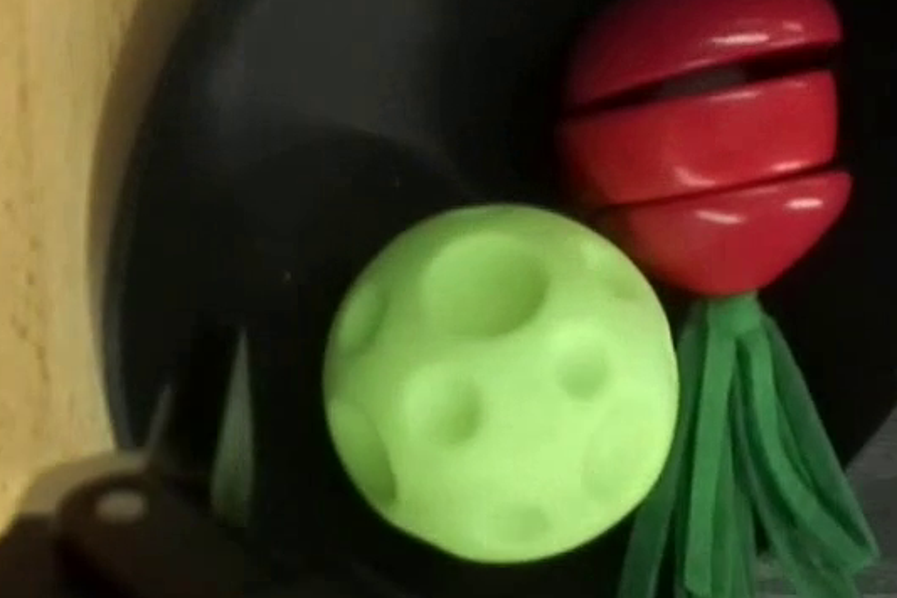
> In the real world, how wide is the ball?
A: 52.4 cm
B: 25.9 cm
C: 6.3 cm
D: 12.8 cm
C: 6.3 cm
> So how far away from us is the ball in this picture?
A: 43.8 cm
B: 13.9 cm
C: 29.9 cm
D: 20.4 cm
D: 20.4 cm
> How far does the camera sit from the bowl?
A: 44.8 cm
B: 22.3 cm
B: 22.3 cm
